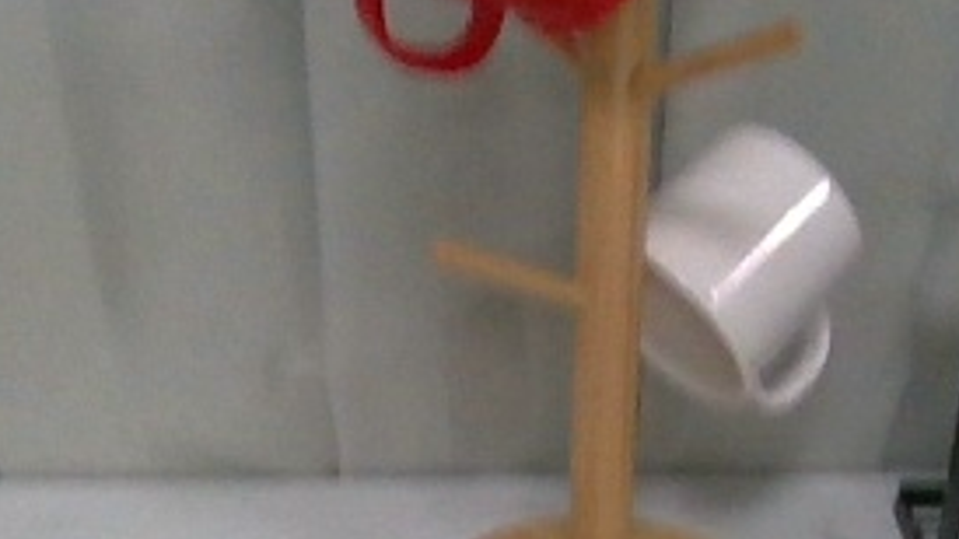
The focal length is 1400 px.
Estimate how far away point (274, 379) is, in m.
0.555
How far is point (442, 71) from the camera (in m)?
0.378
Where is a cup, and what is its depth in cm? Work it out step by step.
Location: (747, 239)
Edges: (705, 399), (782, 134)
Apparent span = √((782 − 705)² + (399 − 134)²) = 276 px
True span ≈ 9.2 cm
Distance from the camera = focal length × true span ÷ apparent span = 1400 × 9.2 ÷ 276 = 46.7 cm
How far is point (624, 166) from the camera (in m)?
0.406
